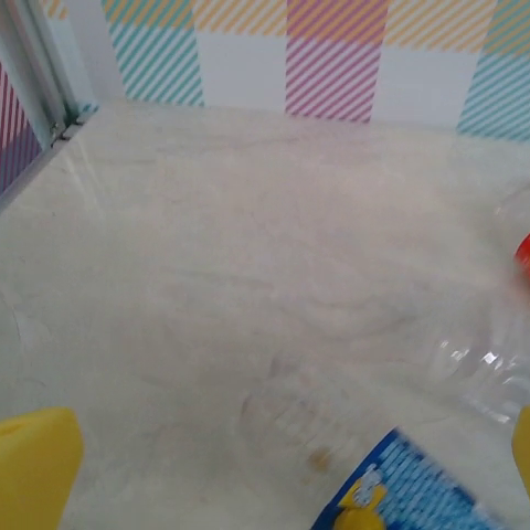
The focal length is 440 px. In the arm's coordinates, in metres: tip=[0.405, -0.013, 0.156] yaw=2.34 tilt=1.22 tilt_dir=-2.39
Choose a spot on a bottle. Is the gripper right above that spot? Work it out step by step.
Bottle: pixel (325, 447)
Where the gripper would land: below the picture
Gap right in the picture: about 0.021 m
Gap up in the picture: about 0.051 m
Picture right, in the arm's axes = (cos(yaw), sin(yaw)) = (cos(2.34), sin(2.34)) = (-0.696, 0.718)
Picture up, in the arm's axes = (-sin(yaw), cos(yaw)) = (-0.718, -0.696)
Move = gap right * picture right + gap up * picture up = 0.021 * (-0.696, 0.718) + 0.051 * (-0.718, -0.696) = (-0.051, -0.020) m
New position = tip + move = (0.405, -0.013) + (-0.051, -0.020) = (0.354, -0.033) m
Length of the move = sqrt((-0.051)^2 + (-0.020)^2) = 0.055 m
Lined up (within 0.02 m)? 0.055 >= 0.02, so no
